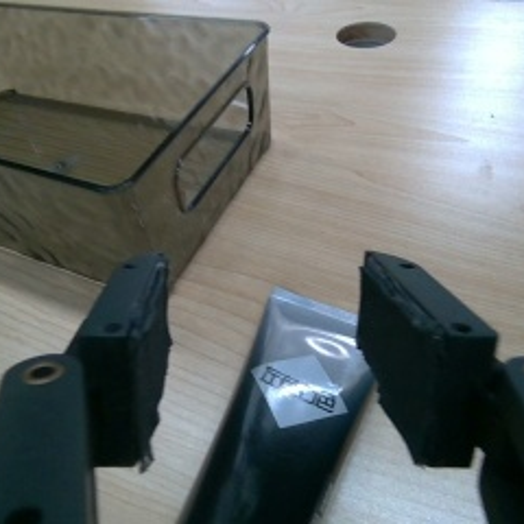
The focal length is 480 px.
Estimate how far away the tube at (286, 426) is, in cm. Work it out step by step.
Actual span ≈ 4.4 cm
Opposite edges: (231, 404), (343, 450)
Span in pixels = sqrt((343 - 231)^2 + (450 - 404)^2) = 121 px
Distance from the camera = focal length * actual span / span in pixels = 480 * 4.4 / 121 = 17.5 cm
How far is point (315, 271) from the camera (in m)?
0.243
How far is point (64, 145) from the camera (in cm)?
34.9
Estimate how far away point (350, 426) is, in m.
0.174
